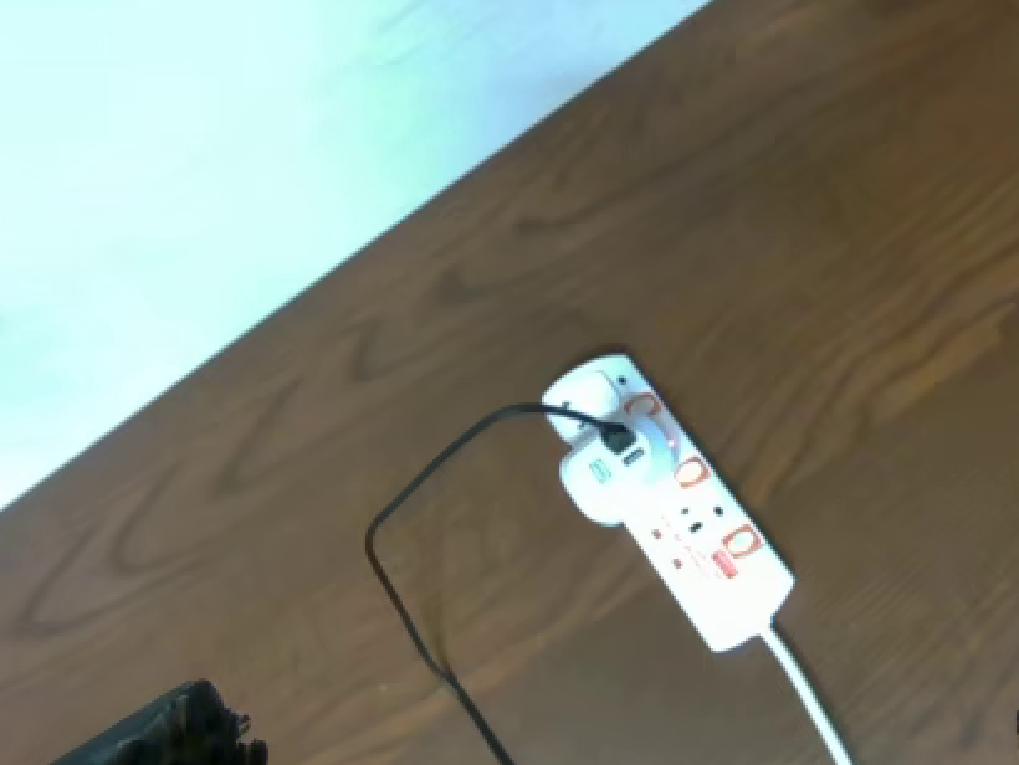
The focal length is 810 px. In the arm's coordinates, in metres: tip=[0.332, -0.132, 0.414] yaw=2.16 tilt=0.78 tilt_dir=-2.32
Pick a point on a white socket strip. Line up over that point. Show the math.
White socket strip: pixel (697, 532)
Where the gripper would land: (769, 708)
Offset right in the picture ≈ -0.036 m
Offset up in the picture ≈ 0.104 m
Picture right, in the arm's axes = (cos(yaw), sin(yaw)) = (cos(2.16), sin(2.16)) = (-0.556, 0.831)
Picture up, in the arm's axes = (-sin(yaw), cos(yaw)) = (-0.831, -0.556)
Move = offset right × picture right + offset up × picture up = -0.036 × (-0.556, 0.831) + 0.104 × (-0.831, -0.556) = (-0.066, -0.088) m
Target = tip + move = (0.332, -0.132) + (-0.066, -0.088) = (0.266, -0.220) m
Length of the move = √((-0.066)² + (-0.088)²) = 0.110 m
Lined up to begin with (within 0.02 m)? 0.110 ≥ 0.02, so no
